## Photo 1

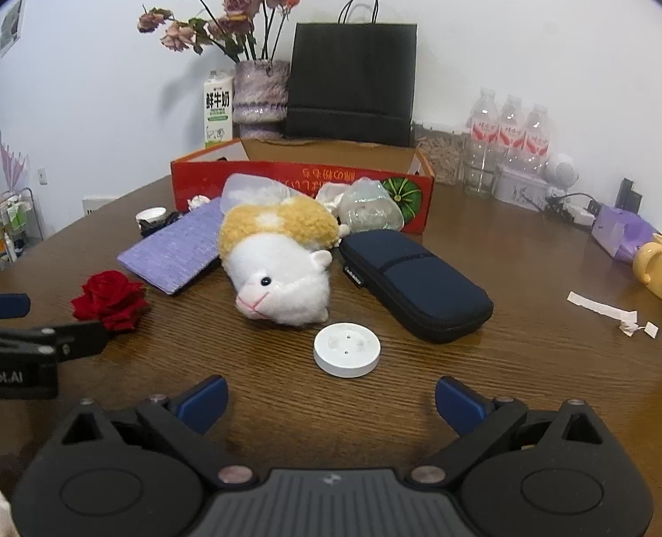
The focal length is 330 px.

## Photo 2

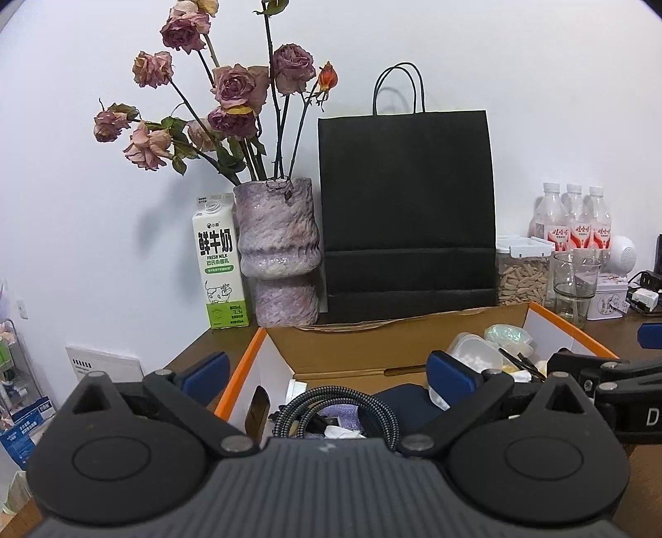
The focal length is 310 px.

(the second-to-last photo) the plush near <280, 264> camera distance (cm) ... 20.8
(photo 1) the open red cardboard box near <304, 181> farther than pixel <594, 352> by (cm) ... 13.8
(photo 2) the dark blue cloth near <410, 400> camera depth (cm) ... 24.3
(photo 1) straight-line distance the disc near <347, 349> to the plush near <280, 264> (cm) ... 6.8
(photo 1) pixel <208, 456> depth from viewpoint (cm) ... 5.8
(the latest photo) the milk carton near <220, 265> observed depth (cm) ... 50.1
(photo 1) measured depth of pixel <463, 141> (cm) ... 57.4
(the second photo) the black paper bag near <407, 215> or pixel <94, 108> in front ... black paper bag near <407, 215>
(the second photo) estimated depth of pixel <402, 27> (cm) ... 42.7
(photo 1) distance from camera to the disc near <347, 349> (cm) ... 19.3
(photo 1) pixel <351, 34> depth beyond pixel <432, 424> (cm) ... 37.9
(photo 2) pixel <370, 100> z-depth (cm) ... 48.0
